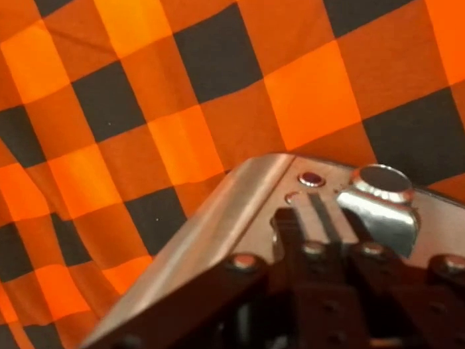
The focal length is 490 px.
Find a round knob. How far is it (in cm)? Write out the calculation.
Location: (379, 180)
Endpoints: (353, 172), (413, 192)
Apparent span = sqrt((413 - 353)**2 + (192 - 172)**2) = 63 px
Real span ~ 2.3 cm
Depth = focal length * real span / apparent span = 490 * 2.3 / 63 = 17.9 cm
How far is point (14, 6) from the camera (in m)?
0.298
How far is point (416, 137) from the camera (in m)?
0.227
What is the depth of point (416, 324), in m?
0.096
